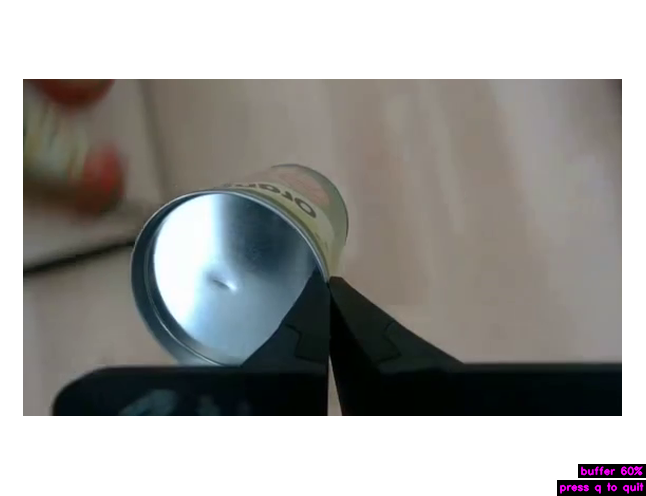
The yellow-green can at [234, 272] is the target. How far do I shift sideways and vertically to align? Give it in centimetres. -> 3.2 centimeters left, 0.4 centimeters up
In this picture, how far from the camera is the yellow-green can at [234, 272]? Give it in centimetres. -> approx. 11.7 centimeters
